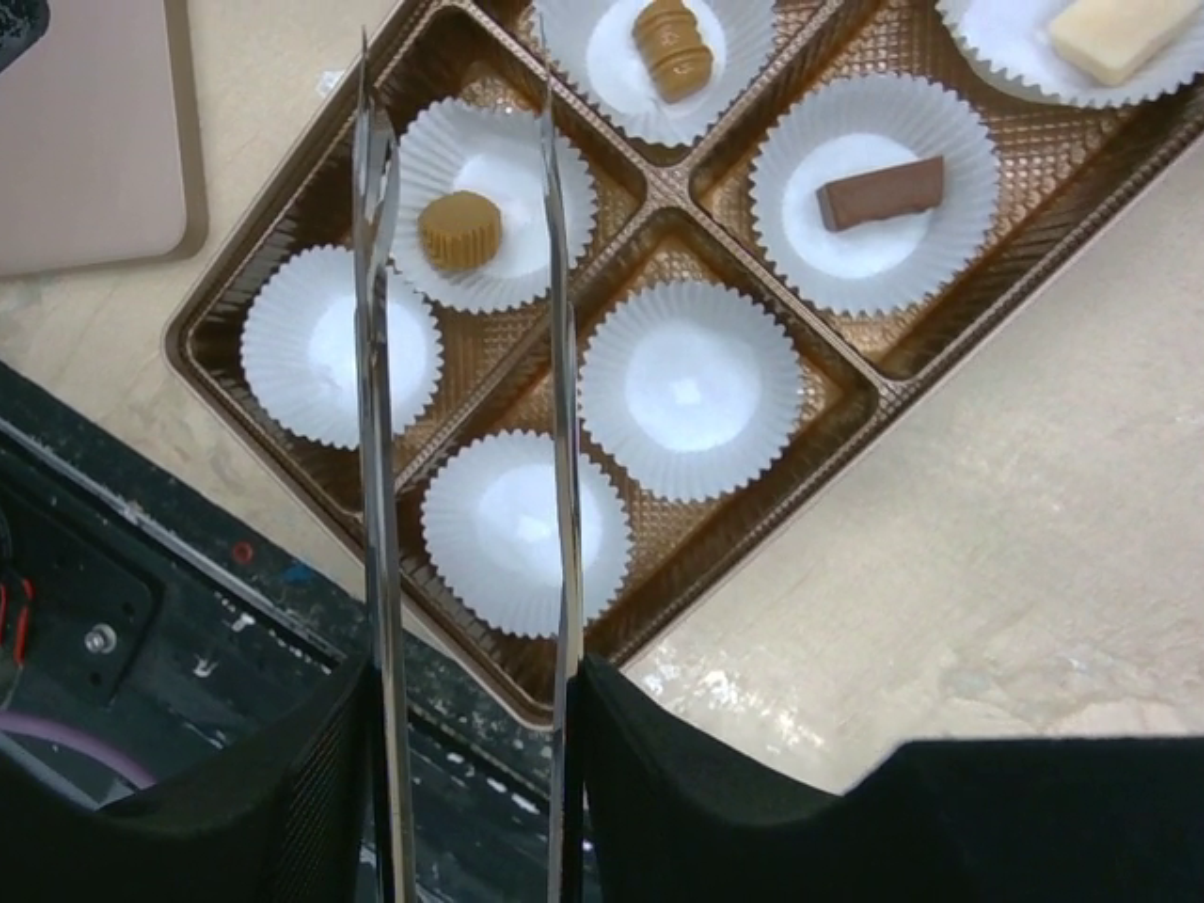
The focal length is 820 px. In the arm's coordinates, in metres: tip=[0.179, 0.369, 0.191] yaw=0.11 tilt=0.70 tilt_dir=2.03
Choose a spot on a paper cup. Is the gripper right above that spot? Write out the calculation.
Paper cup: pixel (877, 121)
Going straight down, the gripper lands at: (595, 527)
Gap right in the image ≈ 0.089 m
Gap up in the image ≈ 0.135 m
Image right, in the arm's axes = (cos(yaw), sin(yaw)) = (cos(0.11), sin(0.11)) = (0.994, 0.110)
Image up, in the arm's axes = (-sin(yaw), cos(yaw)) = (-0.110, 0.994)
Move = gap right × image right + gap up × image up = 0.089 × (0.994, 0.110) + 0.135 × (-0.110, 0.994) = (0.074, 0.144) m
New position = tip + move = (0.179, 0.369) + (0.074, 0.144) = (0.253, 0.513) m
Distance to move = √(0.074² + 0.144²) = 0.162 m
Lined up (within 0.02 m)? 0.162 ≥ 0.02, so no
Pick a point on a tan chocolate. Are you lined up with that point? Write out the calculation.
Tan chocolate: pixel (461, 221)
Going straight down, the gripper lands at: (595, 527)
Gap right in the image ≈ -0.048 m
Gap up in the image ≈ 0.110 m
Image right, in the arm's axes = (cos(yaw), sin(yaw)) = (cos(0.11), sin(0.11)) = (0.994, 0.110)
Image up, in the arm's axes = (-sin(yaw), cos(yaw)) = (-0.110, 0.994)
Move = gap right × image right + gap up × image up = -0.048 × (0.994, 0.110) + 0.110 × (-0.110, 0.994) = (-0.060, 0.104) m
New position = tip + move = (0.179, 0.369) + (-0.060, 0.104) = (0.119, 0.473) m
Distance to move = √((-0.060)² + 0.104²) = 0.120 m
Lined up (within 0.02 m)? 0.120 ≥ 0.02, so no
